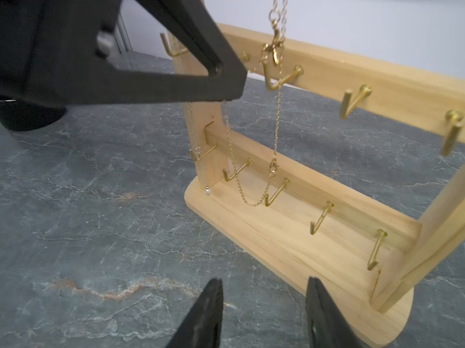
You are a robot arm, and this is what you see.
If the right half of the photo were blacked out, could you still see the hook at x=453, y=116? no
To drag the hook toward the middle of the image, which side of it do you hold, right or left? left
